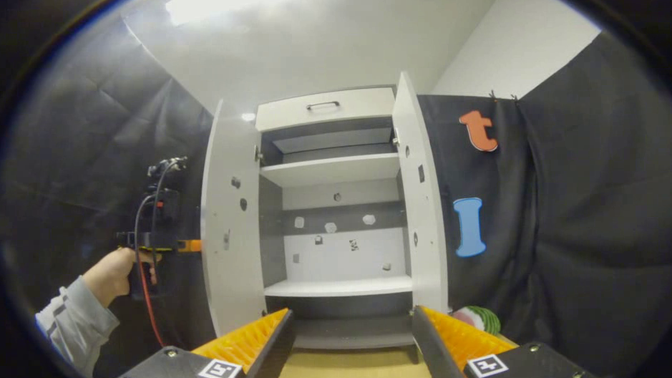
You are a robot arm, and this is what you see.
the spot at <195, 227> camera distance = 86.9cm
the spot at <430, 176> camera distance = 40.1cm
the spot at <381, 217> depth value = 91.5cm
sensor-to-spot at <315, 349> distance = 64.6cm
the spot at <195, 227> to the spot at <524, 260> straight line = 156.9cm
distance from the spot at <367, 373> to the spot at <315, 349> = 25.9cm
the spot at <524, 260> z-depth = 78.9cm
